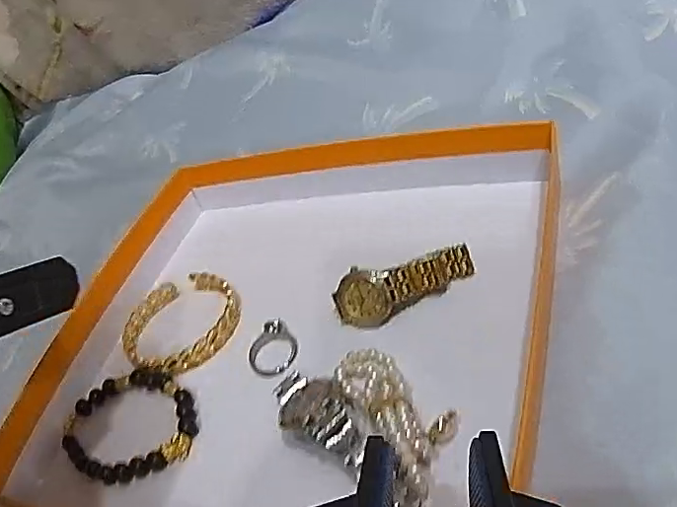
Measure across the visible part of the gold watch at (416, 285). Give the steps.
Real size ≈ 5.5 cm
Edge pixels: (335, 303), (473, 273)
Size in the image = √((473 − 335)² + (303 − 273)²) = 141 px
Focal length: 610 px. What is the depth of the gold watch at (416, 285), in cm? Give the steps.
Depth = focal length × real size ÷ size in the image = 610 × 5.5 ÷ 141 = 23.8 cm
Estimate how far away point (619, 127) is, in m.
0.271
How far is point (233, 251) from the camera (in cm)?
29.8
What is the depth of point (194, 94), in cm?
41.3
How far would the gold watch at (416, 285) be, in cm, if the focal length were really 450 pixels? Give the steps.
Depth = focal length × real size ÷ size in the image = 450 × 5.5 ÷ 141 = 17.6 cm
